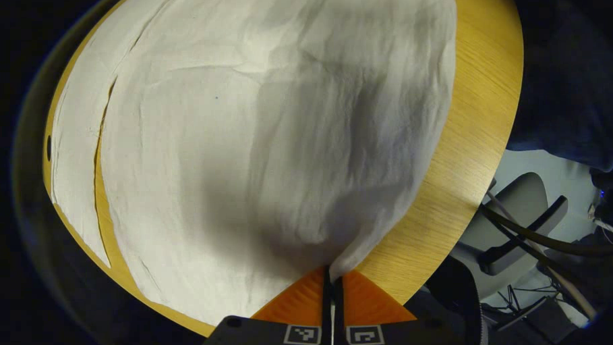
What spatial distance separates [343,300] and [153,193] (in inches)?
6.15

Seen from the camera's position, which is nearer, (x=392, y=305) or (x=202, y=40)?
(x=392, y=305)

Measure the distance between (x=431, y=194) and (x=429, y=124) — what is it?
1.95 inches

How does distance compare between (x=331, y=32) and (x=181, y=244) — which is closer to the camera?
(x=331, y=32)

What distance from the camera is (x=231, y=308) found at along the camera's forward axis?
0.521 ft

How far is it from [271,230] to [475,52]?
19.2 centimetres

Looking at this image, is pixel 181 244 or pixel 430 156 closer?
pixel 430 156

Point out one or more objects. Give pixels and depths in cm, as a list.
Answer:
- wooden table (475, 121): 10.1 cm

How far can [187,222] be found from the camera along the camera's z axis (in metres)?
0.140

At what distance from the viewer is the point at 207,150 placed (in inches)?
4.92

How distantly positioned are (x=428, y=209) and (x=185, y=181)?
0.535 feet

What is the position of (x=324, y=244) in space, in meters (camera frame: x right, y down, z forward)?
(0.011, 0.052, 0.131)

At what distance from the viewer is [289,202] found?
126 millimetres

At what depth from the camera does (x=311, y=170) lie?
121 mm

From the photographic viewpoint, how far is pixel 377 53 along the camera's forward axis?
0.329 feet

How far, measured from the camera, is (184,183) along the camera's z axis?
13.2 cm

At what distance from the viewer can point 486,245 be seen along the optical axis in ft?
1.236

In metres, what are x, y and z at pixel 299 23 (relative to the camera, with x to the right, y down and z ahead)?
(-0.008, -0.100, 0.100)
